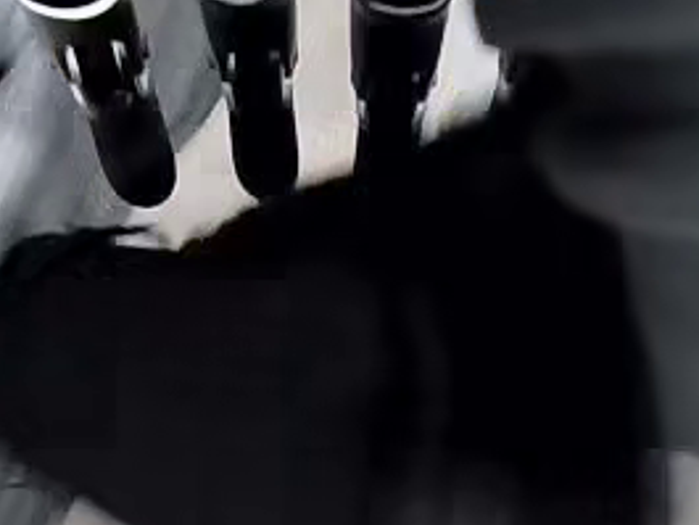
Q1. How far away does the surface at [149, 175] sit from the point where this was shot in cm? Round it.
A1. Around 16 centimeters

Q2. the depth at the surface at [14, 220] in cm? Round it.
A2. Around 61 centimeters

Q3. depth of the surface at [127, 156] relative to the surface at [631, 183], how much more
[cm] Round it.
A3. Around 9 centimeters

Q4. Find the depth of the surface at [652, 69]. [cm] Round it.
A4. Around 6 centimeters

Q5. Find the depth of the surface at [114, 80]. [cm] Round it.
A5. Around 14 centimeters

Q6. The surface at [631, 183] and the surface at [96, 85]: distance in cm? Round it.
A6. Around 10 centimeters

